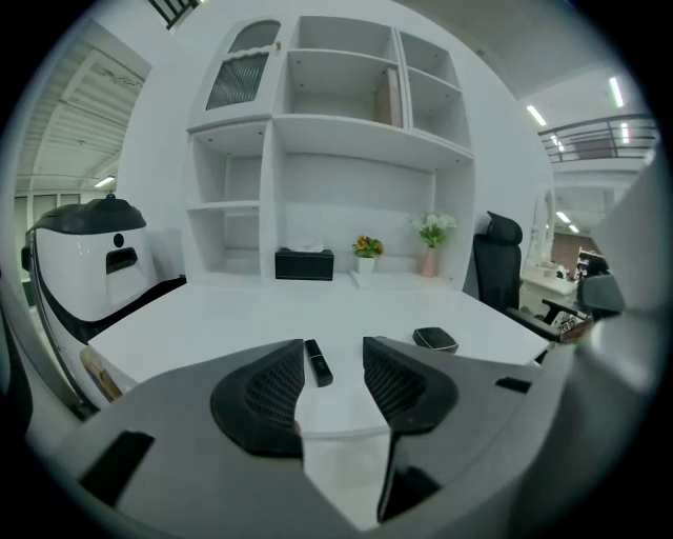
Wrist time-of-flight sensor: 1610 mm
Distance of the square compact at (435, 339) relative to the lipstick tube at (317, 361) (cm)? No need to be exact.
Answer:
21 cm.
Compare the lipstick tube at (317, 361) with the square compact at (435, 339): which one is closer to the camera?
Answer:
The lipstick tube.
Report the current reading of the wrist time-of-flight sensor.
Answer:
The wrist time-of-flight sensor reads 1610 mm.
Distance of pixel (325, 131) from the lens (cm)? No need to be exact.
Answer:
41 cm.
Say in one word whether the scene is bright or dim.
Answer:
Bright
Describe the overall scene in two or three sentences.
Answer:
A gripper with two dark, ridged fingers reaches over a white desk with a tall white shelving unit behind it. On the desk are a small black cylindrical item, a dark rounded-square item, a black tissue box and two vases of flowers. A black-and-white machine stands to the left, and office chairs and a bright indoor space are visible to the right.
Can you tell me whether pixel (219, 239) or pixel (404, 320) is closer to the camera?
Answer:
Pixel (404, 320).
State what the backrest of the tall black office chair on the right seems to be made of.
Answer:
Black mesh, it seems
